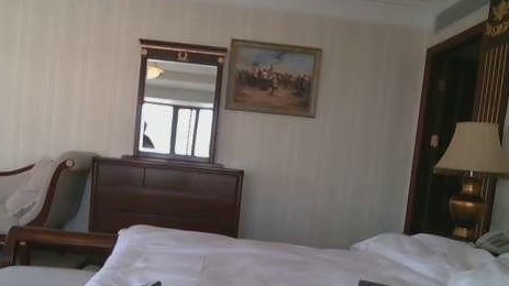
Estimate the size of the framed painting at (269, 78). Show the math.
Actual size ≈ 78.7 cm
Edges: (229, 74), (317, 83)
Size in pixels = √((317 − 229)² + (83 − 74)²) = 88 px
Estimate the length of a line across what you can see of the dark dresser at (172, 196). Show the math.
Actual size ≈ 114.8 cm
Edges: (91, 194), (240, 198)
Size in pixels = √((240 − 91)² + (198 − 194)²) = 149 px
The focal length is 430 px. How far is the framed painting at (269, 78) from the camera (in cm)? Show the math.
Distance = focal length × actual size ÷ size in pixels = 430 × 78.7 ÷ 88 = 384.6 cm
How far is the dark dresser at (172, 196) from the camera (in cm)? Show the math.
Distance = focal length × actual size ÷ size in pixels = 430 × 114.8 ÷ 149 = 331.3 cm
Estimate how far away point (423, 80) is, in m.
3.822
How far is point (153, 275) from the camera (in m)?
1.223
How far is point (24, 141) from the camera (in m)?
3.710
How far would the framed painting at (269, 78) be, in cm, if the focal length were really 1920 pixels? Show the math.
Distance = focal length × actual size ÷ size in pixels = 1920 × 78.7 ÷ 88 = 1717.1 cm
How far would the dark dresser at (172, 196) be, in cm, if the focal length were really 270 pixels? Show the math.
Distance = focal length × actual size ÷ size in pixels = 270 × 114.8 ÷ 149 = 208.0 cm
